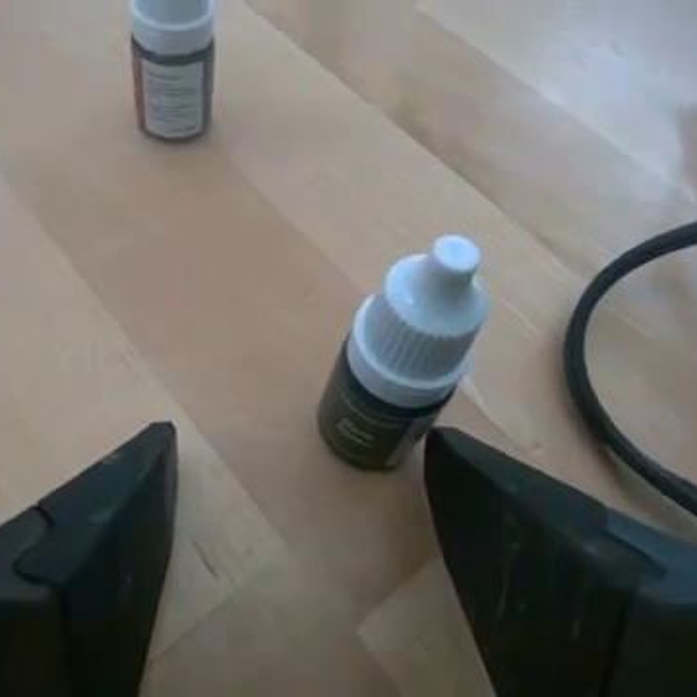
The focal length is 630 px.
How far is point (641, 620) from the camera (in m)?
0.06
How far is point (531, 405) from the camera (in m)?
0.12
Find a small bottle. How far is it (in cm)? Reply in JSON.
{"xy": [405, 359], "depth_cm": 8.1}
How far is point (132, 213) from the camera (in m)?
0.14
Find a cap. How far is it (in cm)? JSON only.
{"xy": [419, 320], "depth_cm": 7.7}
